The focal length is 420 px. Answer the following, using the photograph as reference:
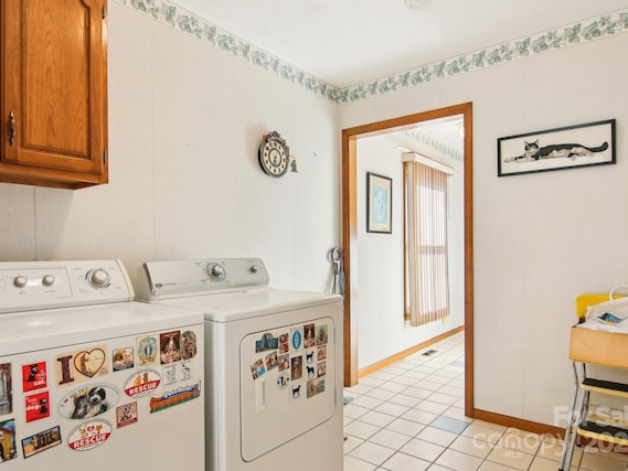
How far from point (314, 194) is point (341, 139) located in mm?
599

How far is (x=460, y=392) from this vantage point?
11.0ft

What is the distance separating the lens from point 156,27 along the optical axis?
7.10ft

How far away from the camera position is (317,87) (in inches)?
128

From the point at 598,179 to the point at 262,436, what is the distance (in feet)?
7.38

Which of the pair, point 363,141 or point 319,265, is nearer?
point 319,265

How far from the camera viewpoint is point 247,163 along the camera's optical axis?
2.64 meters

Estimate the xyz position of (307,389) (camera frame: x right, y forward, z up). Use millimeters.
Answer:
(-27, 1767, -643)

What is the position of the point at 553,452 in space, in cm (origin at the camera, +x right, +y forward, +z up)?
(133, 236, -121)

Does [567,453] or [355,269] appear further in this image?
[355,269]

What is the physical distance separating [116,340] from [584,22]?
2866mm

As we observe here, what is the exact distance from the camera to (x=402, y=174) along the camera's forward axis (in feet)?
14.7

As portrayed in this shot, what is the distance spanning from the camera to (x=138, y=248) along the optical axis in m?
2.07

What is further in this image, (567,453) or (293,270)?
(293,270)

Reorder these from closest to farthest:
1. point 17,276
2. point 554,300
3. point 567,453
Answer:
point 17,276
point 567,453
point 554,300

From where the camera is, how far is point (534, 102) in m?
2.61

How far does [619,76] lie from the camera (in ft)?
7.68

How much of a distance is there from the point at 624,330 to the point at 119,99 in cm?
254

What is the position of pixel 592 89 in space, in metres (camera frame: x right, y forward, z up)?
(1.58, 2.42, 0.83)

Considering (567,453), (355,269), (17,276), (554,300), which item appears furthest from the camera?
(355,269)

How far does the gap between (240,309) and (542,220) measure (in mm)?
1984

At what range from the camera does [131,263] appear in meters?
2.03

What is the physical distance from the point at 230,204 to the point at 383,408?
71.1 inches
